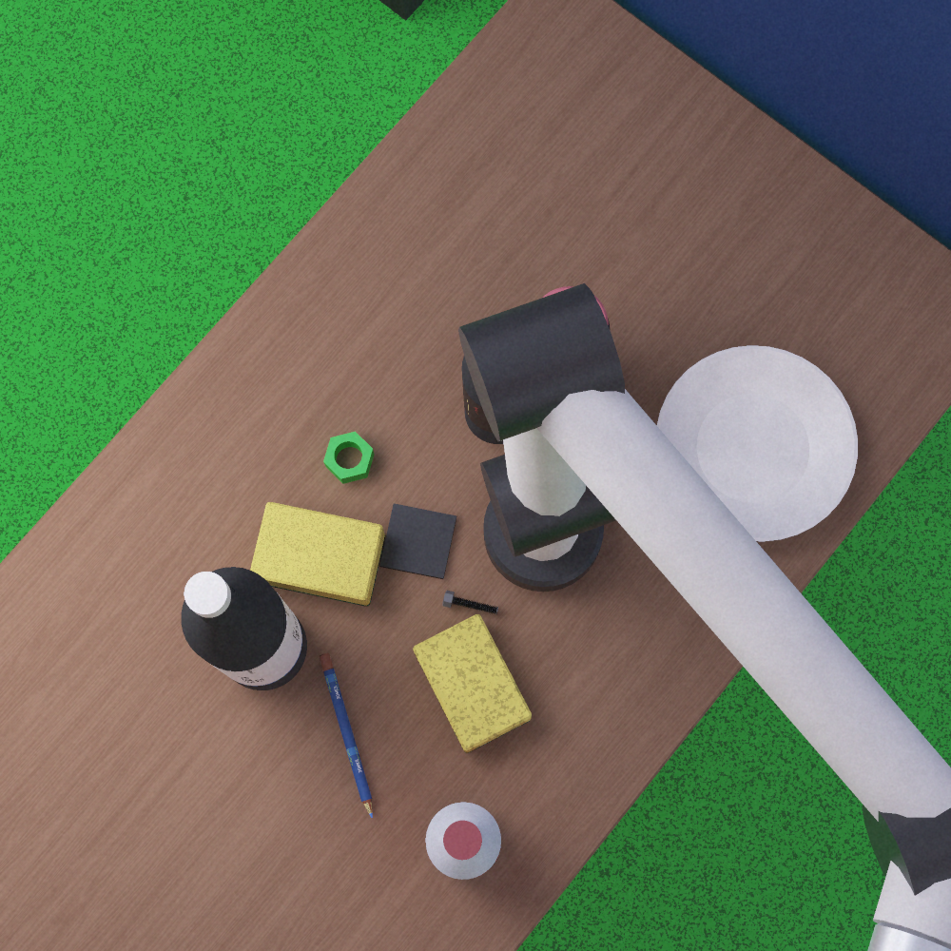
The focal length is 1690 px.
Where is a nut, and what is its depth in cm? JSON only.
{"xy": [341, 444], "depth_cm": 149.0}
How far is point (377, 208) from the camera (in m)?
1.555
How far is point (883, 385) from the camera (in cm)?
151.2
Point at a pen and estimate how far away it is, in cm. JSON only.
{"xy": [346, 731], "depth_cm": 144.0}
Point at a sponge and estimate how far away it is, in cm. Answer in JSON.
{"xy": [472, 683], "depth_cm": 142.1}
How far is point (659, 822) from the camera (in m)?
2.114
